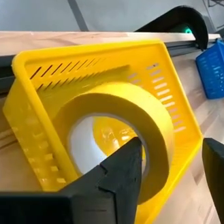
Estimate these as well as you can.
How far is pixel column 110, row 1 from me, looking through this camera? Tell me briefly.
Answer: Estimated at 1.838 meters.
From the camera's point of view, is the yellow tape near column 120, row 133 more than 0.4 meters away?
Answer: no
How far does pixel column 209, row 166 lie from the point of view of this shot? Tell me briefly.
Answer: 0.086 meters, roughly.
What distance is there between pixel column 67, row 143 and pixel column 110, row 1? Tell me briefly.
Answer: About 1.948 meters, straight-line.
what depth is pixel column 67, row 143 at
Tell me briefly.
Answer: Close to 0.125 meters.
Give me the depth of pixel column 165, row 0. Tell me briefly.
Answer: Approximately 2.714 meters.
Tell me: pixel column 131, row 180 or pixel column 28, row 177, which is nearer the camera? Answer in a sentence.
Answer: The closer one is pixel column 131, row 180.
For the log: distance between pixel column 28, row 177 and pixel column 131, row 180? Tell me briefly.
Answer: Estimated: 0.092 meters.
